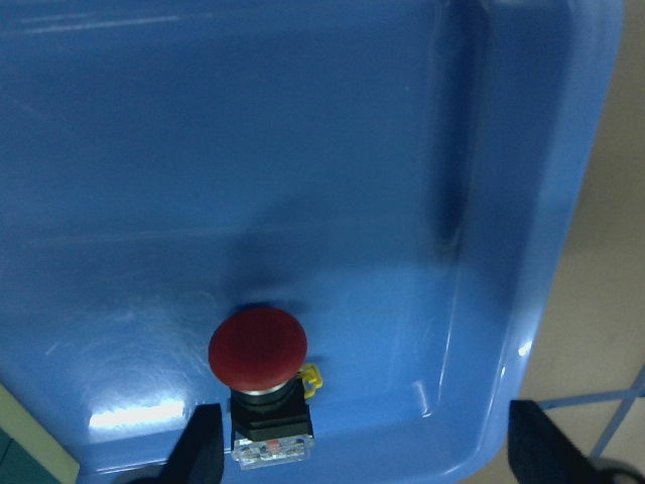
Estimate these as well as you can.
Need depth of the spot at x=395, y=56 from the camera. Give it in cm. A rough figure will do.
Roughly 15 cm.
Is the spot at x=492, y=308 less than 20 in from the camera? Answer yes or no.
yes
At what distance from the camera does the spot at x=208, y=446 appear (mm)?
Around 129 mm.
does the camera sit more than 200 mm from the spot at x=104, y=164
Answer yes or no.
no
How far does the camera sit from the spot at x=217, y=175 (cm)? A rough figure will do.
16 cm, roughly.
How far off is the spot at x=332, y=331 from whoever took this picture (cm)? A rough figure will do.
The depth is 22 cm.
